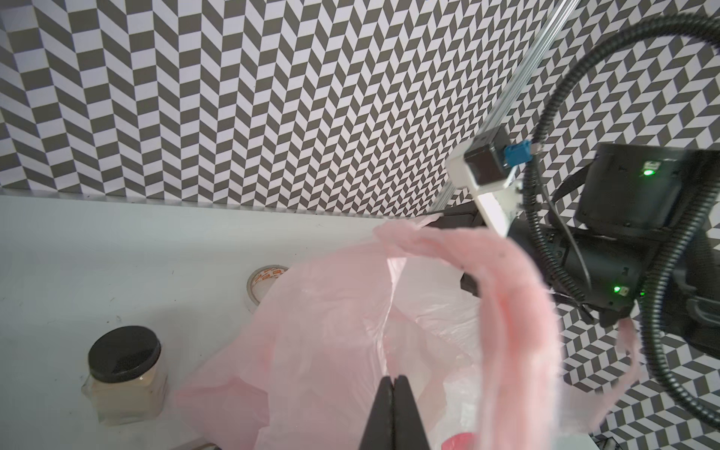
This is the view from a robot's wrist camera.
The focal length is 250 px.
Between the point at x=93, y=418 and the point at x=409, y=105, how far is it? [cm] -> 67 centimetres
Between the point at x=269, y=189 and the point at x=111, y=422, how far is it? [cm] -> 41 centimetres
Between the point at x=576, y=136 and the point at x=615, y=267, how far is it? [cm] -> 55 centimetres
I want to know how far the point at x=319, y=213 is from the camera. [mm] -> 667 millimetres
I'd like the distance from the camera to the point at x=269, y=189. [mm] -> 553 millimetres
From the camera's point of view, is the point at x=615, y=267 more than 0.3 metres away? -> nope
